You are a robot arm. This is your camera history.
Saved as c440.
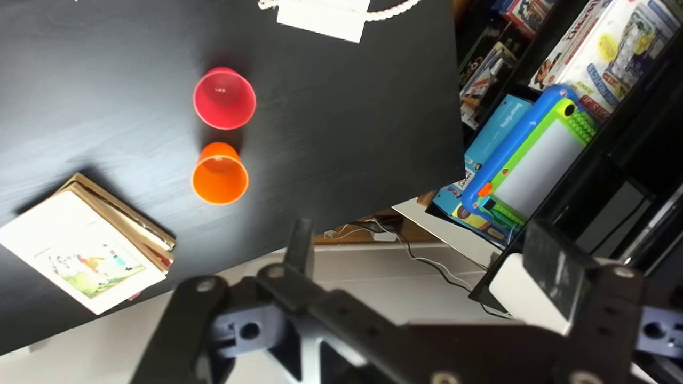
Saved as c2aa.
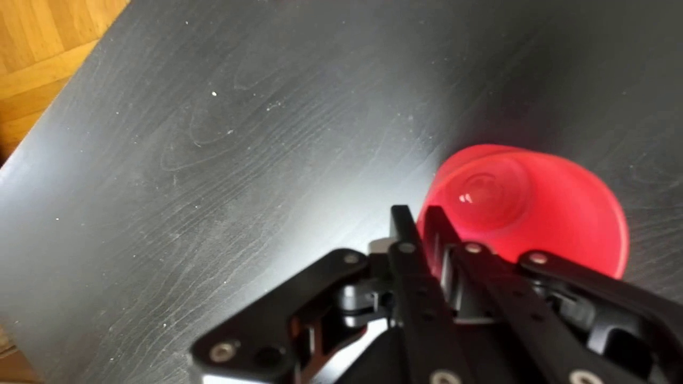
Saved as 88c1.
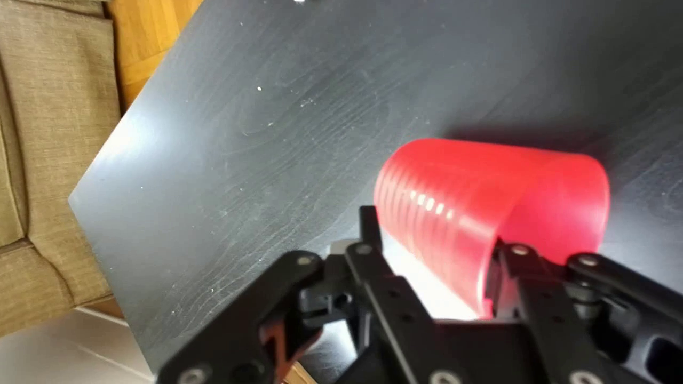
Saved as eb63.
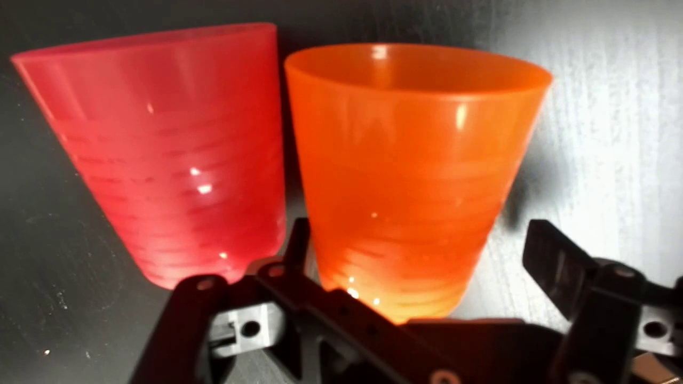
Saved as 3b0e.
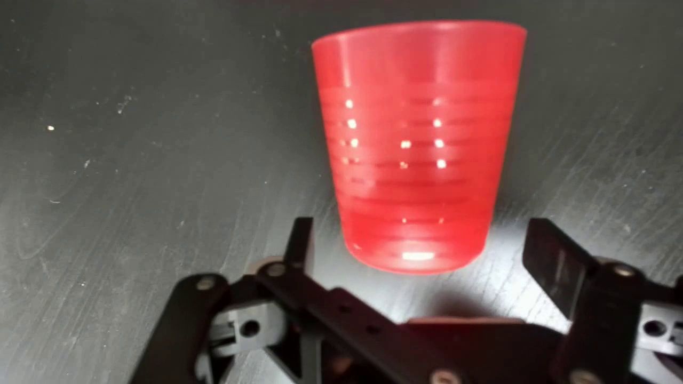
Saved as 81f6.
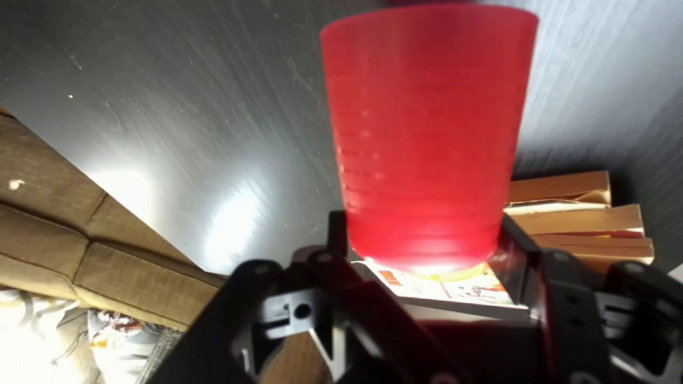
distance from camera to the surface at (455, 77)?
104 mm.
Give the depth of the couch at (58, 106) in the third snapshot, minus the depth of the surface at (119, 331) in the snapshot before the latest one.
804 mm.
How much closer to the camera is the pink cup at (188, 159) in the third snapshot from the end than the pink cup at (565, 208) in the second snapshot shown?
72 mm.
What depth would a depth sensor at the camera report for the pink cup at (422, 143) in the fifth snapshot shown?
126 mm.
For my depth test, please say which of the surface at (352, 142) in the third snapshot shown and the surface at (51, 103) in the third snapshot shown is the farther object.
The surface at (51, 103) in the third snapshot shown.
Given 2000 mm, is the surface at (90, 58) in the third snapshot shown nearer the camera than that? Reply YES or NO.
YES.
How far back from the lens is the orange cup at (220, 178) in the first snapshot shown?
598 mm.
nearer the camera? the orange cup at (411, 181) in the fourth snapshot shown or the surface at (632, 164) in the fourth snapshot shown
The orange cup at (411, 181) in the fourth snapshot shown.
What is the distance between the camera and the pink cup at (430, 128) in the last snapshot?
110 mm.
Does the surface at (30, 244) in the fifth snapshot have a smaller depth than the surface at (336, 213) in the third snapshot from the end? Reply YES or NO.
NO.
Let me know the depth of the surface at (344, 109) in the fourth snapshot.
96 mm.
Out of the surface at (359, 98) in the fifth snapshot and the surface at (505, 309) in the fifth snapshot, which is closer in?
The surface at (359, 98) in the fifth snapshot.
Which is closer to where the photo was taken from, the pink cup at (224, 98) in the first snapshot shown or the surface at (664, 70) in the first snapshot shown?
The pink cup at (224, 98) in the first snapshot shown.
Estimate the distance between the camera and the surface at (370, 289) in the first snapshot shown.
1233 mm.
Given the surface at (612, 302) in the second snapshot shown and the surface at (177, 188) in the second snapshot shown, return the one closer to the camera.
The surface at (612, 302) in the second snapshot shown.
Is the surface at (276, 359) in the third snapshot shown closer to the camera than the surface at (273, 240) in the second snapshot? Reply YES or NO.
YES.
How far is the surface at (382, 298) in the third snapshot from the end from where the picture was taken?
128 mm.
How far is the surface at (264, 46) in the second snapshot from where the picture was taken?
250 mm.
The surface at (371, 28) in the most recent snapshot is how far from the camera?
105 mm.
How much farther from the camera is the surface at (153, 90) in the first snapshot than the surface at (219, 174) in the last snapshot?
205 mm.
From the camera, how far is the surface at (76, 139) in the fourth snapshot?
112 mm.
